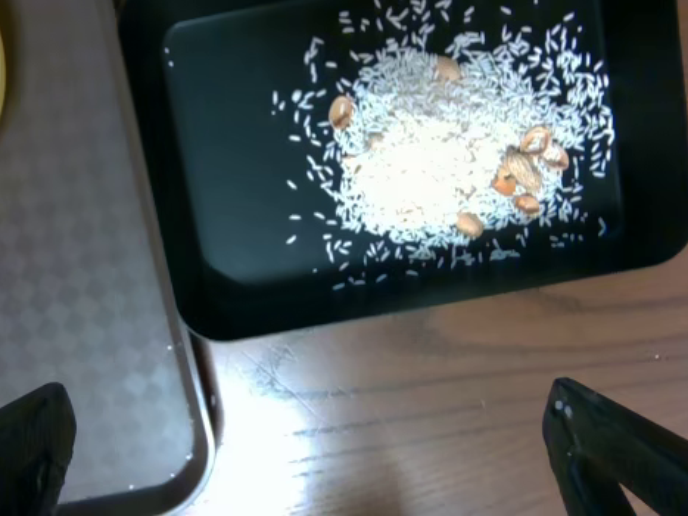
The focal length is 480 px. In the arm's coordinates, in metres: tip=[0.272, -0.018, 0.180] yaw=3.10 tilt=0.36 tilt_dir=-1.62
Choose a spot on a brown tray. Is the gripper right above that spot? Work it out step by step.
Brown tray: pixel (53, 339)
Going straight down, the gripper lands at: (299, 286)
Error right in the image ~ -0.150 m
Error up in the image ~ -0.034 m
Image right, in the arm's axes = (cos(yaw), sin(yaw)) = (cos(3.10), sin(3.10)) = (-0.999, 0.042)
Image up, in the arm's axes = (-sin(yaw), cos(yaw)) = (-0.042, -0.999)
Move = error right * image right + error up * image up = -0.150 * (-0.999, 0.042) + (-0.034) * (-0.042, -0.999) = (0.151, 0.028) m
New position = tip + move = (0.272, -0.018) + (0.151, 0.028) = (0.423, 0.010) m
Distance to move = sqrt(0.151**2 + 0.028**2) = 0.154 m
Lined up (within 0.02 m)? 0.154 >= 0.02, so no
